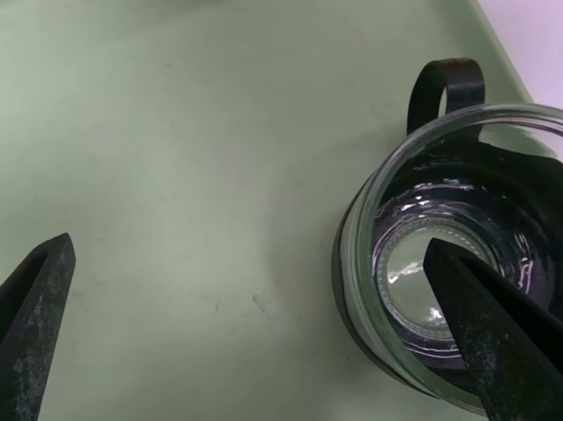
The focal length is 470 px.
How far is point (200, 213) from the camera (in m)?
0.169
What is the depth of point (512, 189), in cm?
13.8
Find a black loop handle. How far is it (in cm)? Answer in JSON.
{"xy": [449, 75], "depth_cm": 12.9}
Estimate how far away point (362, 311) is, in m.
0.115
